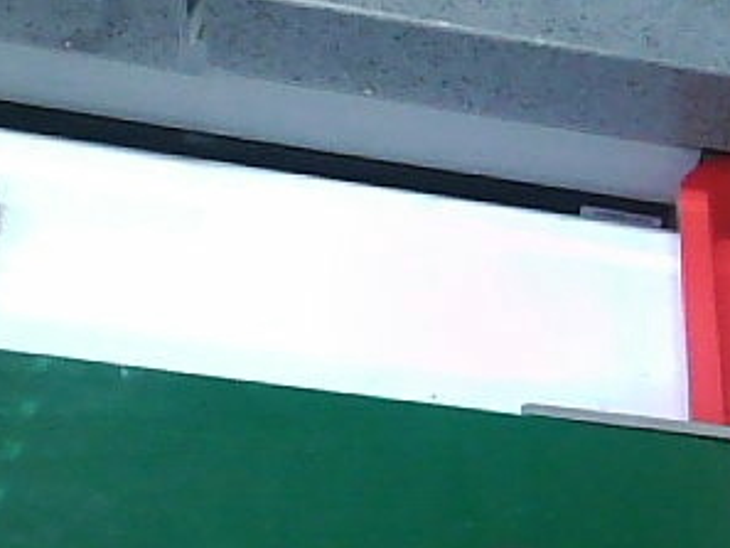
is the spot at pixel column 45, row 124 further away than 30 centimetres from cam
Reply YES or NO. YES
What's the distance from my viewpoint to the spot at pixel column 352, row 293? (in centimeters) 51.1
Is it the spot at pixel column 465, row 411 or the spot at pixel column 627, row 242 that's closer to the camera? spot at pixel column 465, row 411
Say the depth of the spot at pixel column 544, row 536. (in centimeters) 35.1
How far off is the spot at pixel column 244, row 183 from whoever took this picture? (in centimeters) 55.5
